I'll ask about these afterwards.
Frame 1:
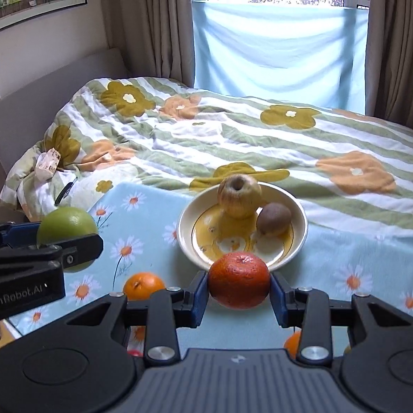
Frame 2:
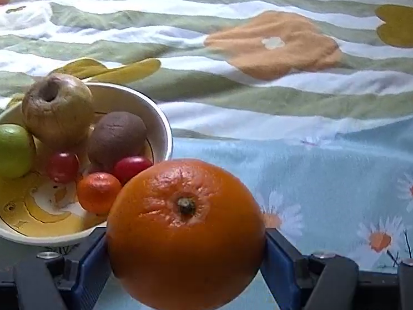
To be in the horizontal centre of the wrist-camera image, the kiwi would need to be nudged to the right.
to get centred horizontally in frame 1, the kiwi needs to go left.
